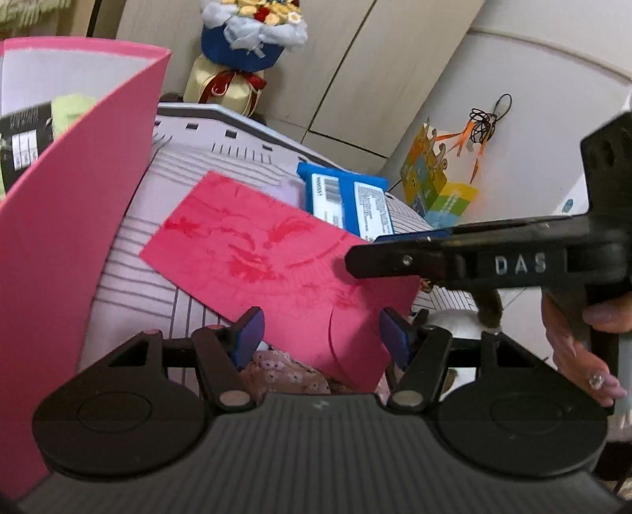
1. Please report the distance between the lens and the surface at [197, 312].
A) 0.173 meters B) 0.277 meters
A
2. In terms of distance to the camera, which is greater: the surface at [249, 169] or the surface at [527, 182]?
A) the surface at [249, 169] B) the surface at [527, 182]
B
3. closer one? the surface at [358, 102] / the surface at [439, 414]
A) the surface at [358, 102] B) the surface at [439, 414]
B
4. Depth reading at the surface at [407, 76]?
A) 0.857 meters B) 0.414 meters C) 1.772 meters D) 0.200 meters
A
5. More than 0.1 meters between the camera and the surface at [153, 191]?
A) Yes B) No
A
